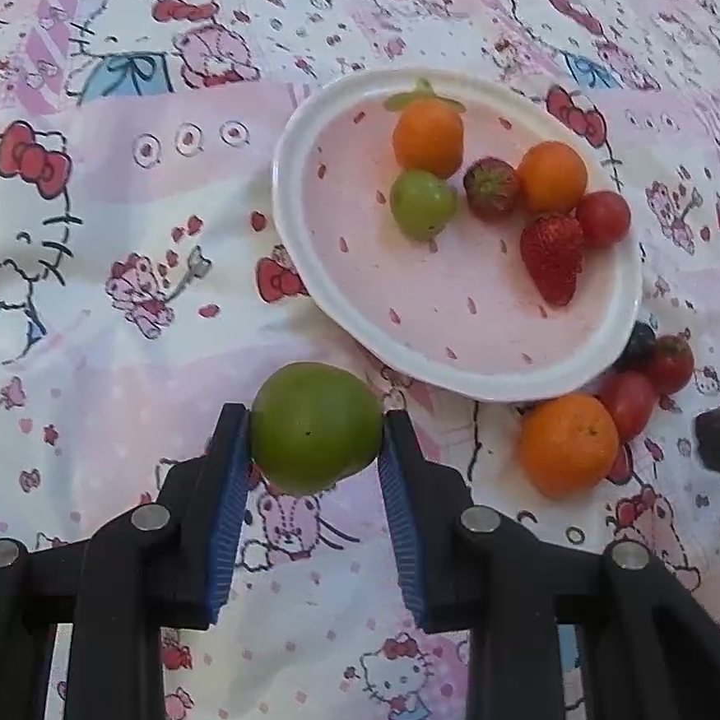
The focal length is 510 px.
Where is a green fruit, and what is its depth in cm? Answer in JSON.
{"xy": [316, 421], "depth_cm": 10.4}
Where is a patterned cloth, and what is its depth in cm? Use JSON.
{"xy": [19, 291], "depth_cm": 20.0}
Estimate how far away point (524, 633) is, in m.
0.05
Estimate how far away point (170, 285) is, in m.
0.22
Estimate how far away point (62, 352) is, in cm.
18.2
